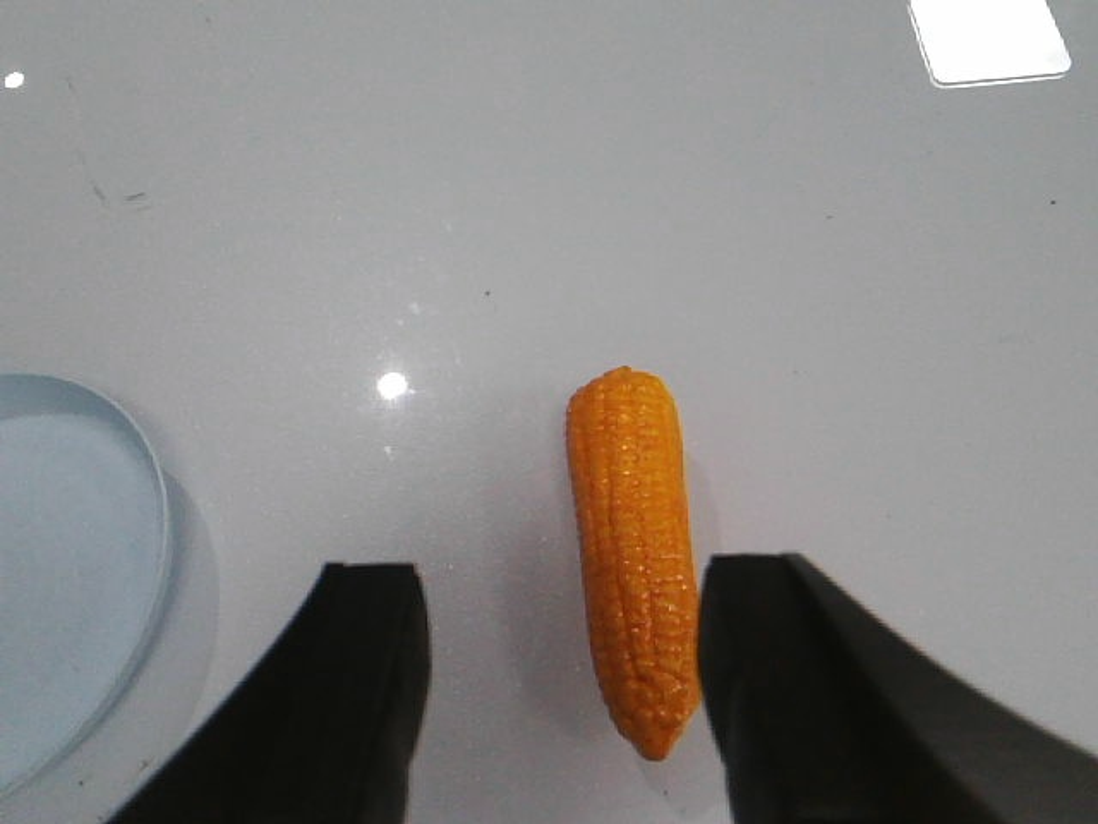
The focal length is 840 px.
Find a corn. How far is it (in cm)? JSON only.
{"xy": [635, 558], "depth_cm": 28.0}
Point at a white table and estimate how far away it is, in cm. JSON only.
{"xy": [515, 206], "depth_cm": 41.5}
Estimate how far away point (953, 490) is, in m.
0.328
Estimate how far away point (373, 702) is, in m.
0.084
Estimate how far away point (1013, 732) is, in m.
0.075
